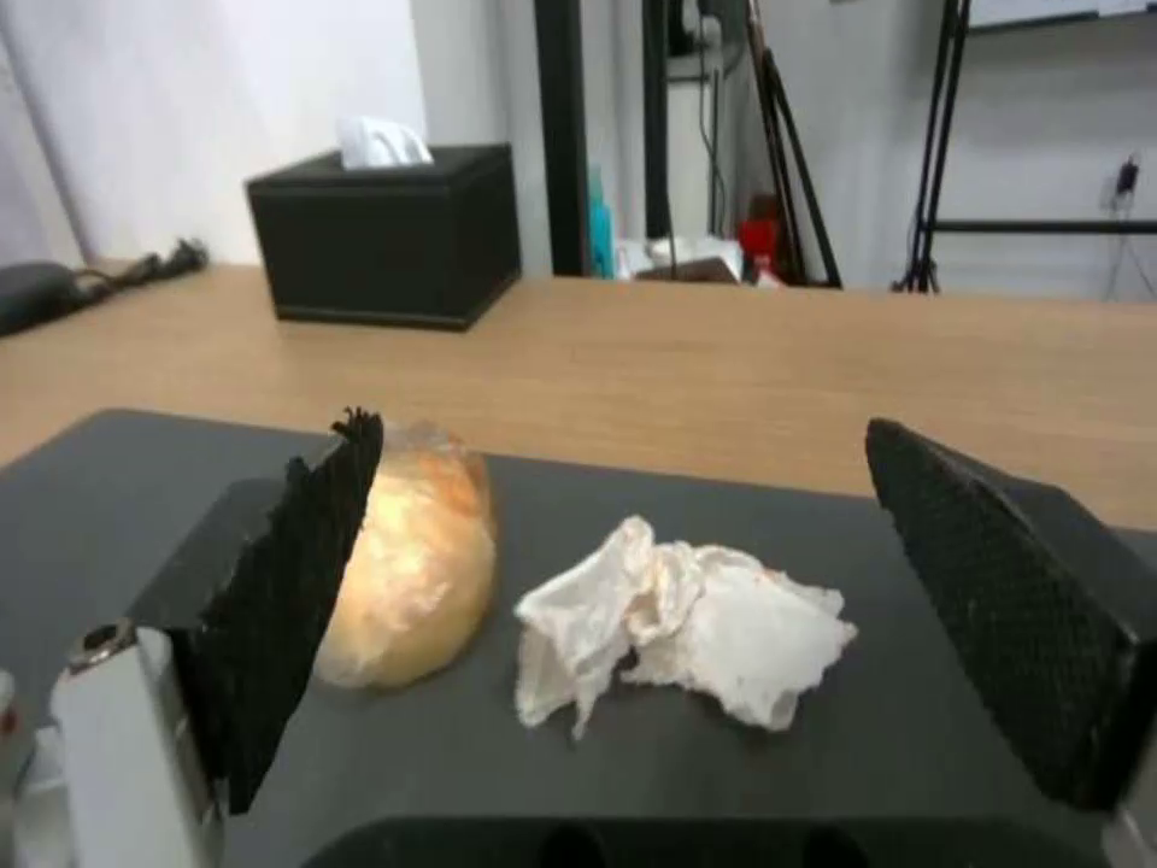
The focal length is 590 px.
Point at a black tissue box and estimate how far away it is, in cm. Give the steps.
Pixel: (411, 245)
Endpoints: (260, 245), (518, 236)
Size in the image = √((518 − 260)² + (245 − 236)²) = 258 px
Real size ≈ 23.2 cm
Depth = focal length × real size / size in the image = 590 × 23.2 / 258 = 53.1 cm
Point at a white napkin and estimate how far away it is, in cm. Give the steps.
Pixel: (717, 625)
Endpoints: (525, 631), (838, 618)
Size in the image = √((838 − 525)² + (631 − 618)²) = 313 px
Real size ≈ 11.6 cm
Depth = focal length × real size / size in the image = 590 × 11.6 / 313 = 21.9 cm
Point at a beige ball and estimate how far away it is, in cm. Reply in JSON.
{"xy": [416, 592], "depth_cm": 22.4}
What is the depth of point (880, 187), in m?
2.43
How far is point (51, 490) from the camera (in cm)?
35.5
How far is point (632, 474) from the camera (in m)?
0.31
